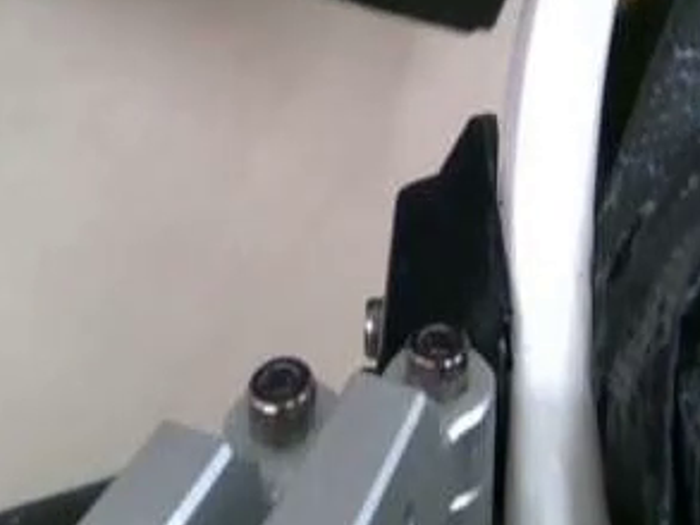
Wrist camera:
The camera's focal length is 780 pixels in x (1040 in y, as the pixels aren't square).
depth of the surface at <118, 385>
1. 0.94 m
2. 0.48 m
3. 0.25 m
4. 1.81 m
2

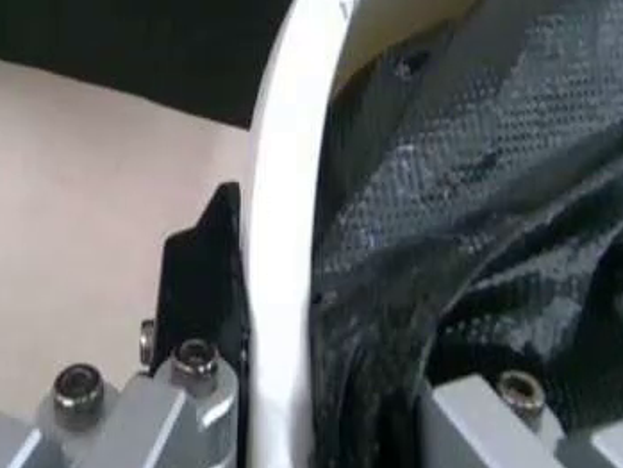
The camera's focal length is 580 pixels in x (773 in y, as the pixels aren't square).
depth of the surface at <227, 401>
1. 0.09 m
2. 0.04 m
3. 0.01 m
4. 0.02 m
1

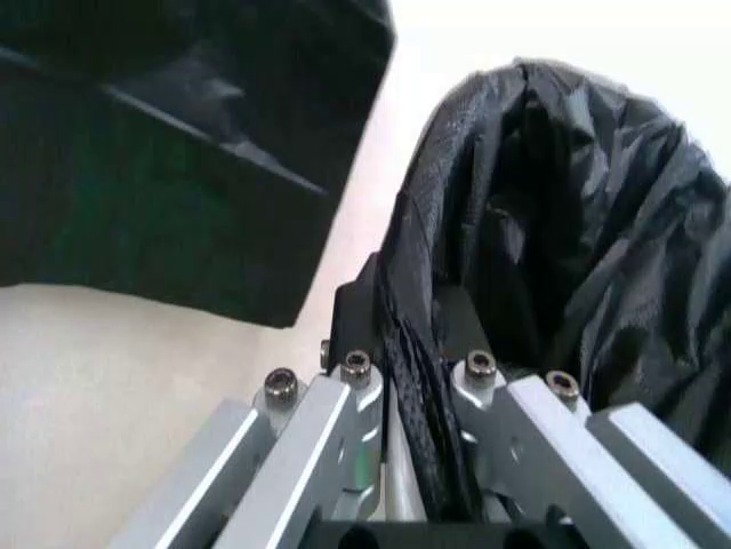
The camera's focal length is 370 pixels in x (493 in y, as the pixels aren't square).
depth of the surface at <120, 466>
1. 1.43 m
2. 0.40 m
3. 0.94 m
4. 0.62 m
2

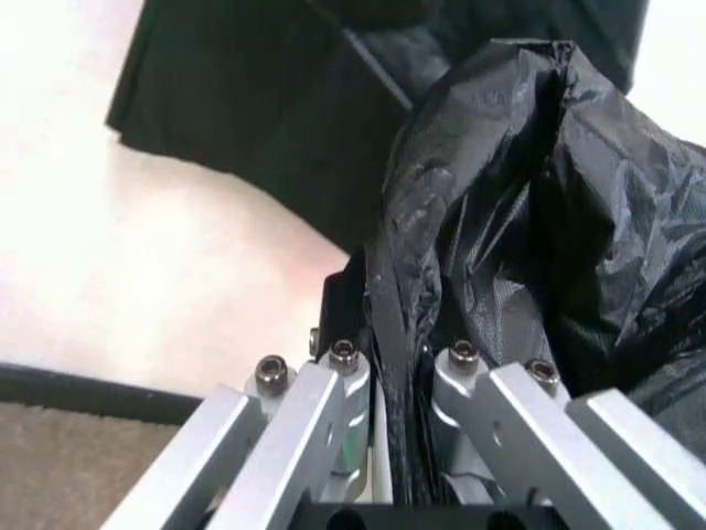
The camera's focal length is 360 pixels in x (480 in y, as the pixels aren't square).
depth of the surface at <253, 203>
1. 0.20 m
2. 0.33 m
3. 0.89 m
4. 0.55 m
2

